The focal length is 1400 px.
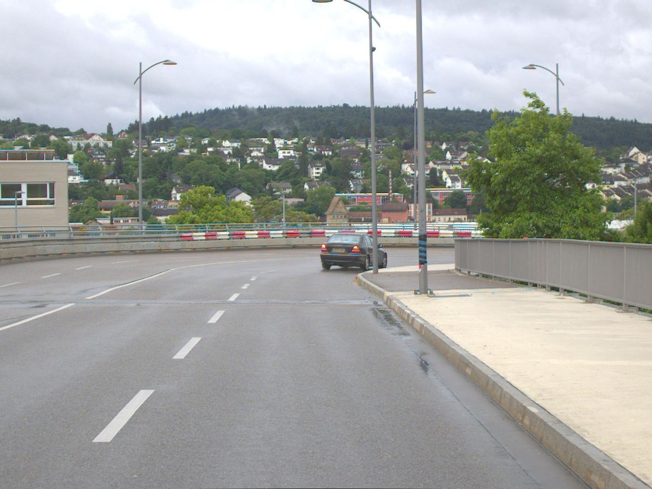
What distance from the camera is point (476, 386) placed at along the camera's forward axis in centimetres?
1321

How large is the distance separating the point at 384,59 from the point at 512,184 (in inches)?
276

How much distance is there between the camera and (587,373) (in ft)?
40.8

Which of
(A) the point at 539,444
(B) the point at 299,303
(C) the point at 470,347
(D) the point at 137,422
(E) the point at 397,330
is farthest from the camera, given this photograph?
(B) the point at 299,303

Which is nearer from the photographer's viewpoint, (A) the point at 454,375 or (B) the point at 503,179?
(A) the point at 454,375

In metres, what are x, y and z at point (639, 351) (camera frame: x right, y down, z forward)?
(3.21, 1.09, 14.32)

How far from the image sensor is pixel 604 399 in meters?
10.7

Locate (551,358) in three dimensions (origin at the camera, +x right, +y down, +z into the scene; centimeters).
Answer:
(223, 112, 1385)

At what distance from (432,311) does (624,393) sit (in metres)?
10.3

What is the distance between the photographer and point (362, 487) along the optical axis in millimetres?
8026

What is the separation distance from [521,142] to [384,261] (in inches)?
295

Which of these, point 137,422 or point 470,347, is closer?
point 137,422

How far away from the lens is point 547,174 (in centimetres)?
3710

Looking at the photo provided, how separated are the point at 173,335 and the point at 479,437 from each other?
9.19m

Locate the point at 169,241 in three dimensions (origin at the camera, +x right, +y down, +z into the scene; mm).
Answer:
(-7064, -162, 63085)

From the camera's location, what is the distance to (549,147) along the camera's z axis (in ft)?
121

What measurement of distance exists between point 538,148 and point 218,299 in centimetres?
1527

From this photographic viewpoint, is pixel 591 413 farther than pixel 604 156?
No

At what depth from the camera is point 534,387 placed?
11641mm

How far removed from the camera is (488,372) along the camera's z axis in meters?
13.1

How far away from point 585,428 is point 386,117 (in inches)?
1356

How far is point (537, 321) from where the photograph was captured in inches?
733

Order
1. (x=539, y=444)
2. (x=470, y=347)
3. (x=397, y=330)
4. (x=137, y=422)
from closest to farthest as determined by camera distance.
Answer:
1. (x=539, y=444)
2. (x=137, y=422)
3. (x=470, y=347)
4. (x=397, y=330)
